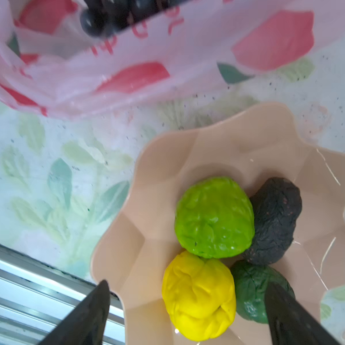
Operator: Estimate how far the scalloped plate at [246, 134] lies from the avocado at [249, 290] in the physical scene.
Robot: About 13.5 centimetres
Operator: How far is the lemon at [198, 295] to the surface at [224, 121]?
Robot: About 13.1 centimetres
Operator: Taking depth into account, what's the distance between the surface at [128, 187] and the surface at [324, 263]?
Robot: About 22.5 centimetres
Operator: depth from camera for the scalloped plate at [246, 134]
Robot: About 16.4 centimetres
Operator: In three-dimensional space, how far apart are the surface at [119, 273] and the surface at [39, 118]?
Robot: About 15.3 centimetres
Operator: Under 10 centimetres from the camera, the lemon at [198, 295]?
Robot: No
